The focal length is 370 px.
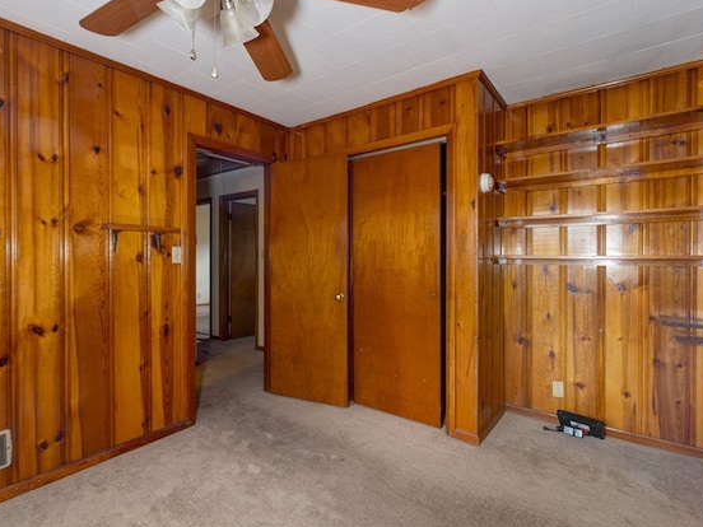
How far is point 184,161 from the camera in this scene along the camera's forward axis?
8.32ft

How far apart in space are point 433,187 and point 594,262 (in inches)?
48.8

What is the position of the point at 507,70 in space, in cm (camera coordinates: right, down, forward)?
(99, -123, 239)

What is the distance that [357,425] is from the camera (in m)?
2.68

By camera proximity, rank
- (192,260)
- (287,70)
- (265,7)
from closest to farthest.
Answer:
(265,7), (287,70), (192,260)

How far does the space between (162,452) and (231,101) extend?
2494mm

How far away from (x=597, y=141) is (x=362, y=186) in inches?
66.2

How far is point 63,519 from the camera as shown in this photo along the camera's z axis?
1642 millimetres

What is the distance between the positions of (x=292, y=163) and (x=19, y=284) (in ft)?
6.79

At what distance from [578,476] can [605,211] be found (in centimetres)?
167

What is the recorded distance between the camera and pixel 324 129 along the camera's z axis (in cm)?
320

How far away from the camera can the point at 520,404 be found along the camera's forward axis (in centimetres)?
295

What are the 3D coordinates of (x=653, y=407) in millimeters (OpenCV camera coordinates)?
(1952, 936, 2485)

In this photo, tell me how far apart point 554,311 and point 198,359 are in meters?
3.77

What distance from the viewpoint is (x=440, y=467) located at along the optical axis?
2.15m

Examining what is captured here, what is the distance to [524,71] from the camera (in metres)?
2.41

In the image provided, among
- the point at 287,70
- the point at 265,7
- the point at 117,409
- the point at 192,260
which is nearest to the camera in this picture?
the point at 265,7

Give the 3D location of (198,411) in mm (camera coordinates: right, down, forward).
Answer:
(-1220, 1173, 2851)

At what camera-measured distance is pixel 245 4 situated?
52.5 inches

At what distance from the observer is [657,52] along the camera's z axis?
222 cm

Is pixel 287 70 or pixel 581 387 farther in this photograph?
pixel 581 387

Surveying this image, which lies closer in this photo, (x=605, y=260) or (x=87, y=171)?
(x=87, y=171)

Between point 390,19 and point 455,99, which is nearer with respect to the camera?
point 390,19
